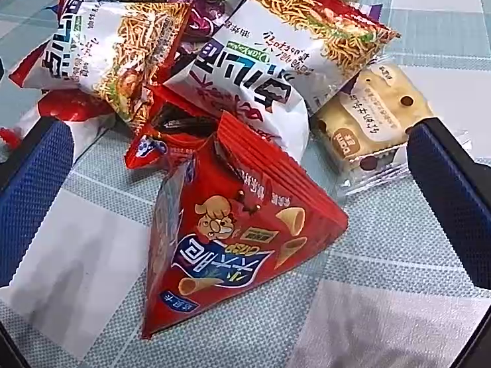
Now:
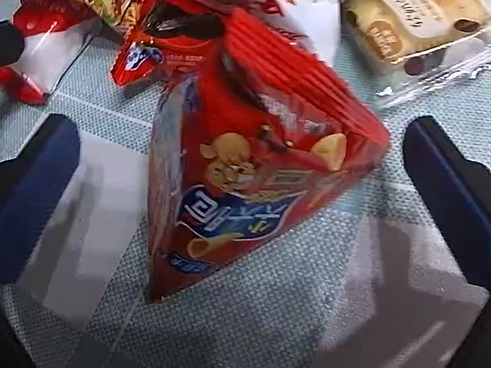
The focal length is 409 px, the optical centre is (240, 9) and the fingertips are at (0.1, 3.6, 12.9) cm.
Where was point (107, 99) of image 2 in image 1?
[116, 181]
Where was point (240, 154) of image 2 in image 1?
[223, 212]
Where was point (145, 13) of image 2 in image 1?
[154, 114]
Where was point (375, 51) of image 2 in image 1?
[338, 152]
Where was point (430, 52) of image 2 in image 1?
[383, 152]
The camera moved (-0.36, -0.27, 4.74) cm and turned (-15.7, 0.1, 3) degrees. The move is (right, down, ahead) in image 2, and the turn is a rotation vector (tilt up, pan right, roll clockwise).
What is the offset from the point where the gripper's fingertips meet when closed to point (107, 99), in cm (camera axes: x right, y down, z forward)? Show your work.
Same point in image 1: (116, 181)
Lens distortion: too large to triangulate
Estimated depth ≈ 19.9 cm
Right of the camera ≈ -6.9 cm
Down from the camera ≈ 4.7 cm
Offset = (right, down, depth) - fingertips = (-6.9, 4.7, 19.9) - (0.1, 3.6, 12.9) = (-7.0, 1.1, 7.0) cm
Would closing now pinch that exact spot? no
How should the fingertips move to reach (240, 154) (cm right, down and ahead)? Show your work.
Same point in image 1: (223, 212)
Lens distortion: too large to triangulate
Estimated depth ≈ 9.7 cm
Right of the camera ≈ 0.0 cm
Down from the camera ≈ 3.6 cm
Offset = (right, down, depth) - fingertips = (0.0, 3.6, 9.7) - (0.1, 3.6, 12.9) = (-0.1, 0.0, -3.2) cm
Would closing now pinch that exact spot? maybe
